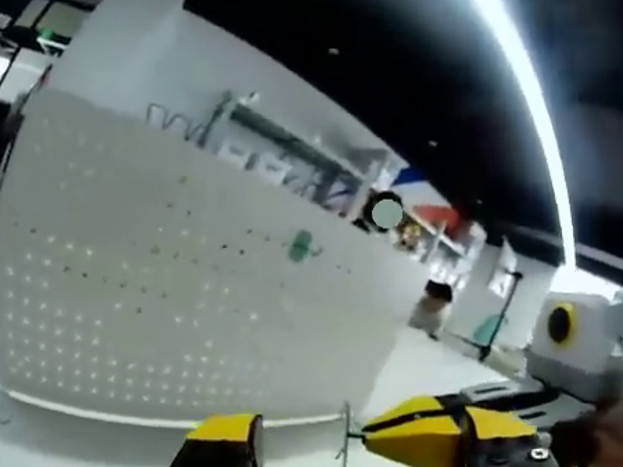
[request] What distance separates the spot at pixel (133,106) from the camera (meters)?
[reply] 2.126 m.
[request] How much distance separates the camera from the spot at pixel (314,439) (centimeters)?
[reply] 43.1 cm.
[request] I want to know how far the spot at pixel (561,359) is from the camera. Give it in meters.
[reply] 0.114 m.
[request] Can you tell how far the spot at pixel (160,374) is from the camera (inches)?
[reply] 12.5 in.
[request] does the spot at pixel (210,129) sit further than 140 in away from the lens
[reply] Nope.
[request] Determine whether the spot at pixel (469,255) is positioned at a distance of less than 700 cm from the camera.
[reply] Yep.
